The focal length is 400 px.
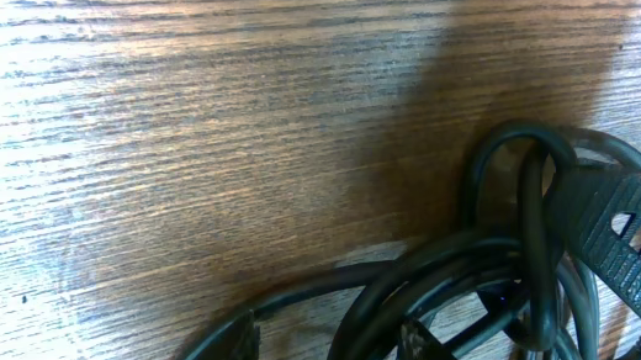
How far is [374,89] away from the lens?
0.10 metres

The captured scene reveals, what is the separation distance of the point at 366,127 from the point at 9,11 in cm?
7.3

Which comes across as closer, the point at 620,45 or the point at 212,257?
the point at 212,257

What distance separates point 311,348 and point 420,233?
0.05m

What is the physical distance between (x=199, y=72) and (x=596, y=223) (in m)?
0.09

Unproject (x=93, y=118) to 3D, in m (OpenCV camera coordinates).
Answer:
(-0.045, -0.012, 0.080)

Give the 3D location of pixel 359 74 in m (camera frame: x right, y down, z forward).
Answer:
(0.009, -0.025, 0.096)

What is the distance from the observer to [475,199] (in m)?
0.11

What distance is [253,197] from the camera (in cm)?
9.5

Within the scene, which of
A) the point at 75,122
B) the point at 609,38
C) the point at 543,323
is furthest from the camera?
the point at 609,38

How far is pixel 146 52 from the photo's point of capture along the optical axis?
0.263ft

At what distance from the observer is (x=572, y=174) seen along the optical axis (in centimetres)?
9.1

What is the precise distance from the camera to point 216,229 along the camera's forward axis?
9.4 cm

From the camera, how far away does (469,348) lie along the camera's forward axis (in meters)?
0.12

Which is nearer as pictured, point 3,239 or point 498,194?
point 3,239

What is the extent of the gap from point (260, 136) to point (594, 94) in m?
0.11

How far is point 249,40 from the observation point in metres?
0.09

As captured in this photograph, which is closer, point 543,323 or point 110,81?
point 110,81

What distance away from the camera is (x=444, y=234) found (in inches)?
4.67

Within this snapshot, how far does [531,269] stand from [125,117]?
101 millimetres

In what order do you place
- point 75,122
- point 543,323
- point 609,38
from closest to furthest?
1. point 75,122
2. point 543,323
3. point 609,38

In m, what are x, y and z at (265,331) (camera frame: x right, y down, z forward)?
(-0.015, 0.040, 0.106)

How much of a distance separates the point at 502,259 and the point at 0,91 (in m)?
0.12
